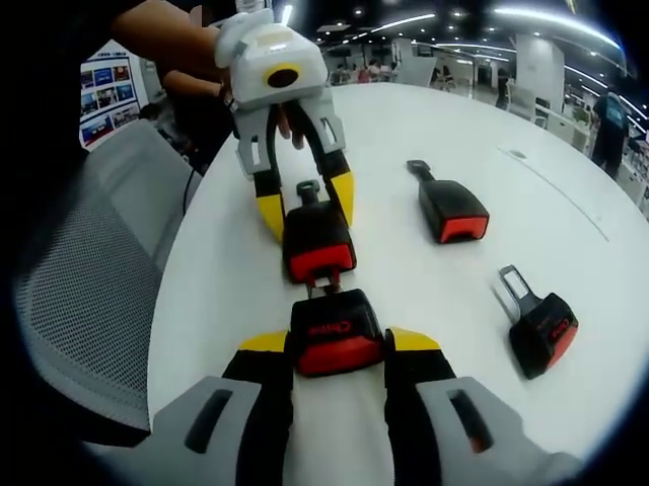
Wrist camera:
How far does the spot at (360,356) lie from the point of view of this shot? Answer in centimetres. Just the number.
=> 10.1
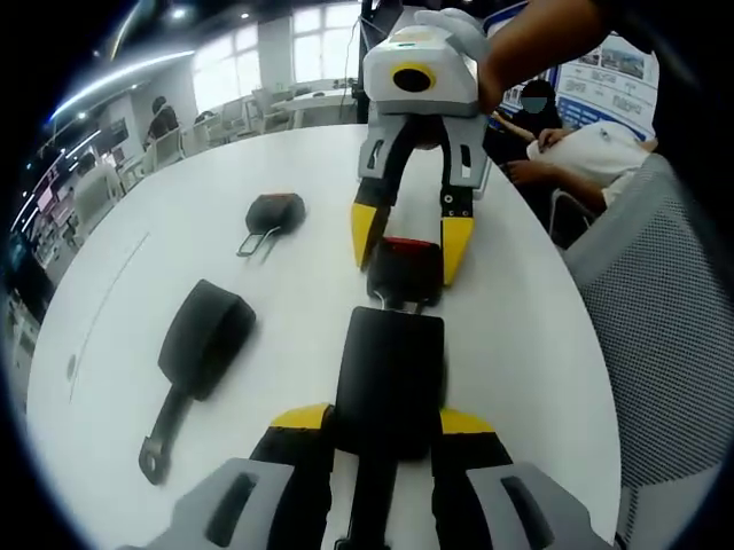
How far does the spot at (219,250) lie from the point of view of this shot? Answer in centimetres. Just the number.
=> 20.9
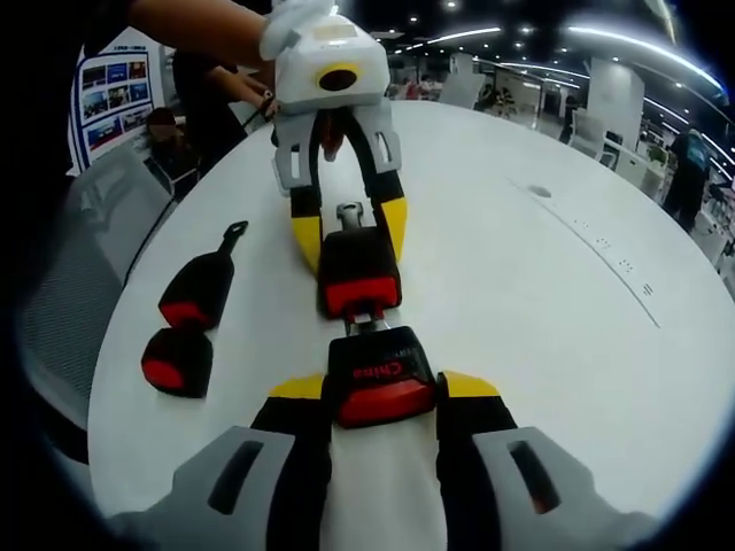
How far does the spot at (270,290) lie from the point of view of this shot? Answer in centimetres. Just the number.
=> 18.3
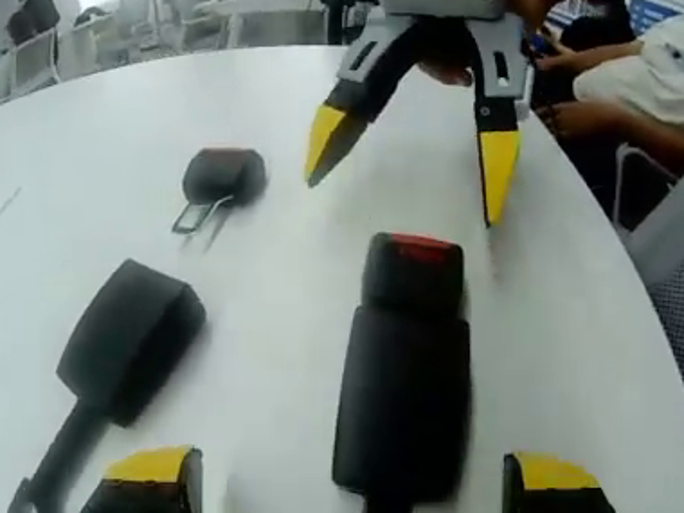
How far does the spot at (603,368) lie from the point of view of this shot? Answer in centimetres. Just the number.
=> 16.5
